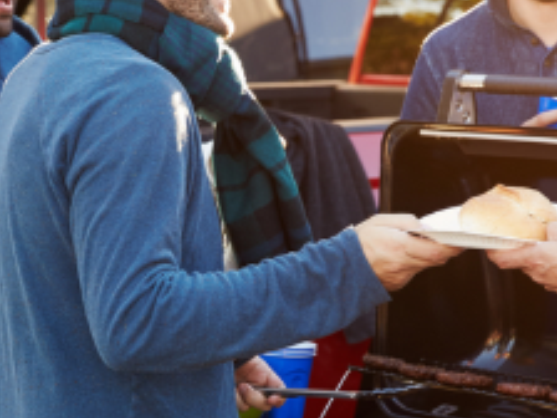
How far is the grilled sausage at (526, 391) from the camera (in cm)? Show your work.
Edges: (495, 386), (550, 392)
Physical size ≈ 10.0 cm
Apparent size = √((550 − 495)² + (392 − 386)²) = 55 px
Focal length ≈ 1450 px
Distance = focal length × physical size / apparent size = 1450 × 10.0 / 55 = 263.6 cm
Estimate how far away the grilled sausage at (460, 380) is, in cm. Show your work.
Edges: (433, 377), (494, 381)
Physical size ≈ 11.5 cm
Apparent size = √((494 − 433)² + (381 − 377)²) = 61 px
Distance = focal length × physical size / apparent size = 1450 × 11.5 / 61 = 273.4 cm
